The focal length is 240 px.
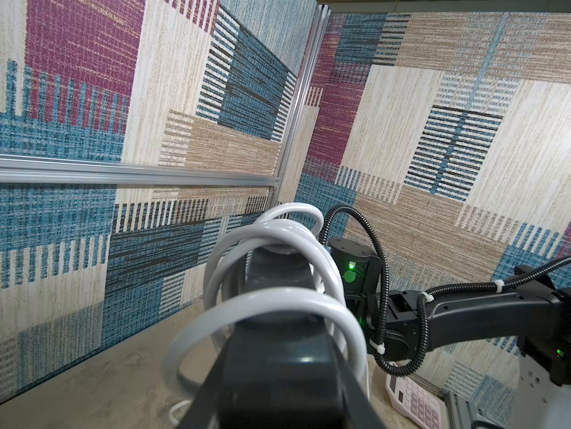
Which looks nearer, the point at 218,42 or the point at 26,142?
the point at 26,142

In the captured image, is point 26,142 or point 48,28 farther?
point 26,142

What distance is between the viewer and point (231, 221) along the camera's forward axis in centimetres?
78.0

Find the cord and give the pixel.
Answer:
(272, 237)

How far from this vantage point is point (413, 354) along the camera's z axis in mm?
318

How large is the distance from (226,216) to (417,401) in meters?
0.70

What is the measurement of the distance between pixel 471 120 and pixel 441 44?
20.9cm

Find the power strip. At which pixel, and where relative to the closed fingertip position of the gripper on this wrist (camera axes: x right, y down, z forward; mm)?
(292,300), offset (4, -22, -18)

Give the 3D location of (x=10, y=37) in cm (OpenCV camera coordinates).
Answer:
(-31.4, -18.9, 26.2)

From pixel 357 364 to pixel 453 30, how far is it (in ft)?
2.79

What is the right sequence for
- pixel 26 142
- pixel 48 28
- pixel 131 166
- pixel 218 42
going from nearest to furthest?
pixel 48 28 → pixel 26 142 → pixel 131 166 → pixel 218 42

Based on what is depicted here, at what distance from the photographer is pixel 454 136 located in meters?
0.65

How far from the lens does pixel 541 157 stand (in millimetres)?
583

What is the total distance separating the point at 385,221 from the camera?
756 millimetres

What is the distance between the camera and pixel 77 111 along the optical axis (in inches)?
13.45

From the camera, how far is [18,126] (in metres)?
0.29

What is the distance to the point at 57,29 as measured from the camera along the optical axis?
0.955ft

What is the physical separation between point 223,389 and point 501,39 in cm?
87.8

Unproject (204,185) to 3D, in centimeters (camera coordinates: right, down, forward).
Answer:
(-21.3, -7.1, 62.3)
